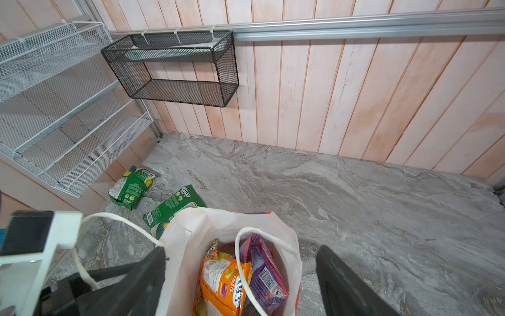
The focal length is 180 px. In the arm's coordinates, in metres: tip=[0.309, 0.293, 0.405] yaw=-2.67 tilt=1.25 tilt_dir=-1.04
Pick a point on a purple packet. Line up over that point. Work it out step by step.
Purple packet: pixel (267, 285)
Spot straight below the gripper: (263, 309)
Error right in the picture ≈ 0.008 m
Error up in the picture ≈ 0.024 m
Picture right, in the arm's axes = (cos(yaw), sin(yaw)) = (cos(-2.67), sin(-2.67)) = (-0.891, -0.454)
Picture up, in the arm's axes = (-sin(yaw), cos(yaw)) = (0.454, -0.891)
Move = error right · picture right + error up · picture up = 0.008 · (-0.891, -0.454) + 0.024 · (0.454, -0.891) = (0.004, -0.025) m
Target = tip + move = (0.309, 0.293) + (0.004, -0.025) = (0.313, 0.268) m
Length of the move = √(0.004² + (-0.025)²) = 0.025 m
Lined up before moving (within 0.02 m)? 0.025 ≥ 0.02, so no
